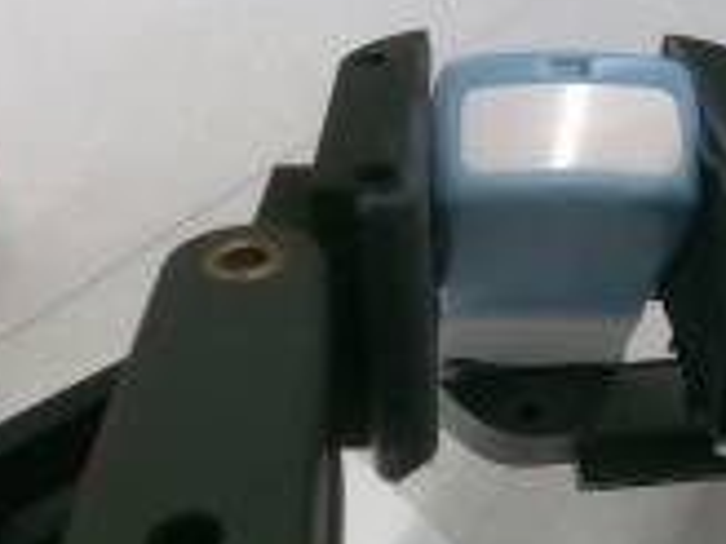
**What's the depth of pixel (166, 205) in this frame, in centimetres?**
Its depth is about 22.0 centimetres.

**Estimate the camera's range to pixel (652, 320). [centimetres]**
It's 24.8 centimetres away.

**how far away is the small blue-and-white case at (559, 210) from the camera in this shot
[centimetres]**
That's 9.1 centimetres.

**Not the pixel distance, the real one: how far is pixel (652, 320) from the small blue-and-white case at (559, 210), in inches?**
About 6.6 inches.

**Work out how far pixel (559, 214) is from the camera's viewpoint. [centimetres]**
Looks like 9.1 centimetres.

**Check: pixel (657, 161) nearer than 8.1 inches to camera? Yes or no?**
Yes.

